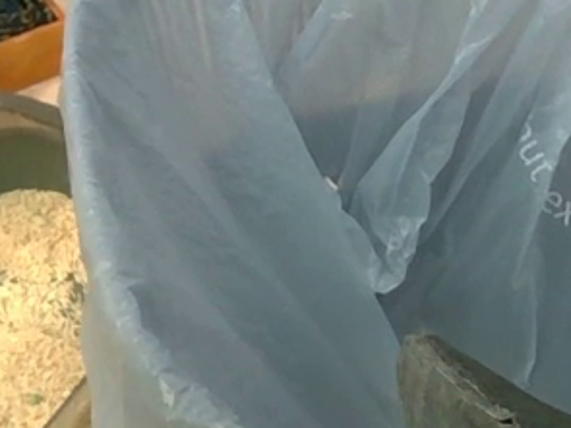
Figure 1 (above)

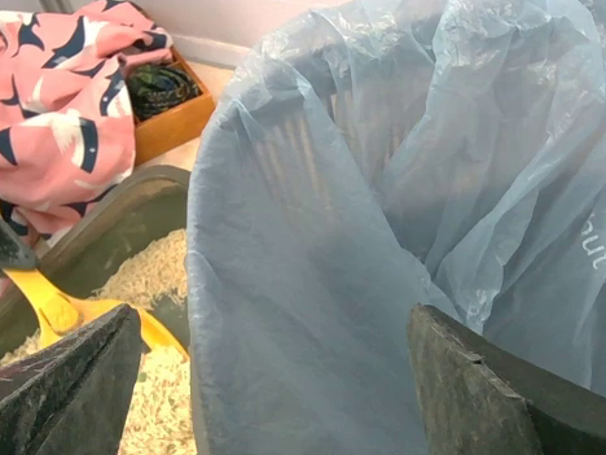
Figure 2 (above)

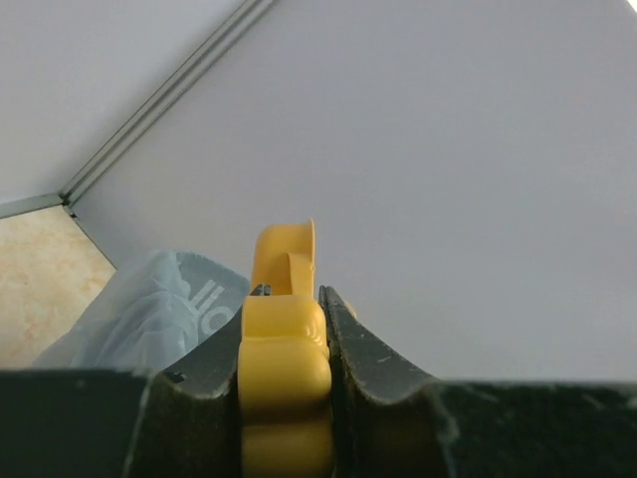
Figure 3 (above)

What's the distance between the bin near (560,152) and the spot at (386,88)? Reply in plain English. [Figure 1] About 7.4 cm.
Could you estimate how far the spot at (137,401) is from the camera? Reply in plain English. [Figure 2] Estimated at 44.6 cm.
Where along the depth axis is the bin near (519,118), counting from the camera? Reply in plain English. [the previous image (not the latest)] Somewhere near 23.3 cm.
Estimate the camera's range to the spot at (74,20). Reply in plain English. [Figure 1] I'd estimate 24.5 cm.
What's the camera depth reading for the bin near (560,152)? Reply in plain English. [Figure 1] 34.0 cm from the camera.
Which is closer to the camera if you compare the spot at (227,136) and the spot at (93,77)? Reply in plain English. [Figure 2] I'd say the spot at (227,136).
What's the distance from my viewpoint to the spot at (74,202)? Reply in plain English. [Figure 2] Roughly 57.9 cm from the viewpoint.
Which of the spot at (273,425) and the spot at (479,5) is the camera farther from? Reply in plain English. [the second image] That would be the spot at (479,5).
